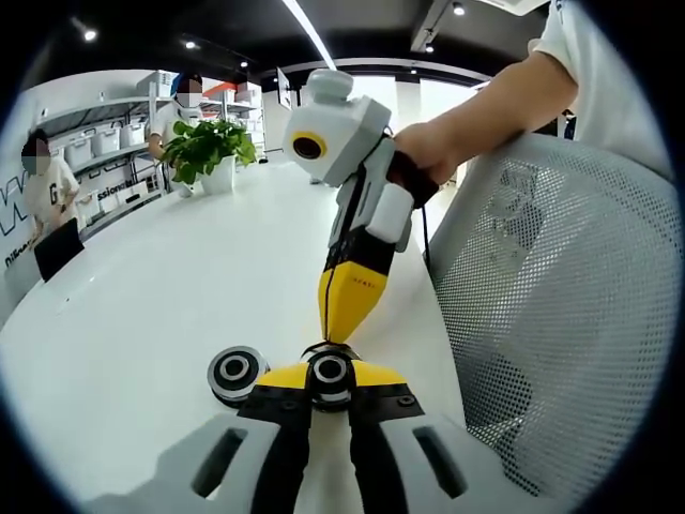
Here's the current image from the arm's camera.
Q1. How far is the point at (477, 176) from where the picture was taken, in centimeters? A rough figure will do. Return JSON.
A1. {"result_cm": 22}

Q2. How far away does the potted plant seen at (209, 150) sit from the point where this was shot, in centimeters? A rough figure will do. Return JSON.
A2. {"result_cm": 60}

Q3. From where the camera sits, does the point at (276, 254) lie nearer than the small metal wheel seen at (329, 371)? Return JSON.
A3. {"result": false}

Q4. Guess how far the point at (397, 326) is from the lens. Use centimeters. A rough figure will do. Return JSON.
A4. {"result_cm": 17}

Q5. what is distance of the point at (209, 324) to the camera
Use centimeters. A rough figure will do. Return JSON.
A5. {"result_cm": 18}

